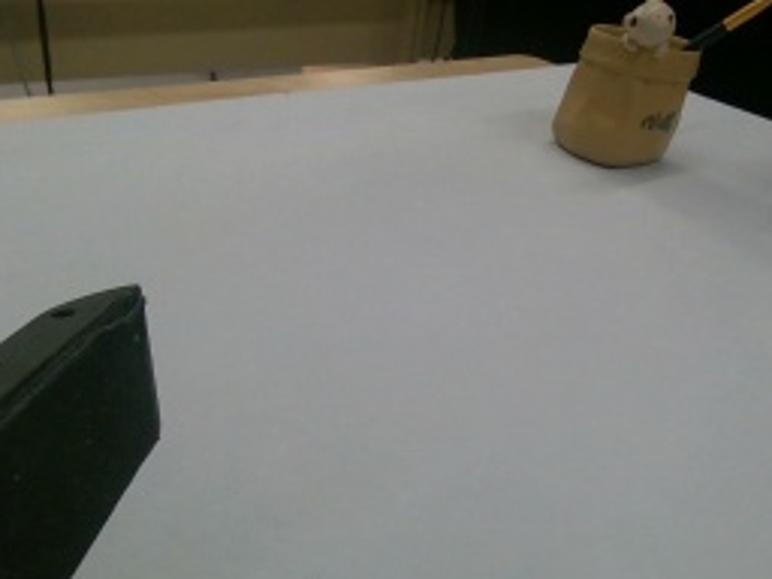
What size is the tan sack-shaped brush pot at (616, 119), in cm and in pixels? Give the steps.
Physical size: about 7.2 cm
Edges: (601, 164), (641, 50)
Apparent size = sqrt((641 - 601)^2 + (164 - 50)^2) = 121 px
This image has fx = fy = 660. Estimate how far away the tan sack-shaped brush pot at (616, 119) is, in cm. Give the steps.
Depth = focal length * physical size / apparent size = 660 * 7.2 / 121 = 39.3 cm
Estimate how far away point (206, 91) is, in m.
0.509
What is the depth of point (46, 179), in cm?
31.5
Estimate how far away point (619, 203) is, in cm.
38.8
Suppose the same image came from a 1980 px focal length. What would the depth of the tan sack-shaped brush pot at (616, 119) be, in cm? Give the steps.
Depth = focal length * physical size / apparent size = 1980 * 7.2 / 121 = 117.8 cm
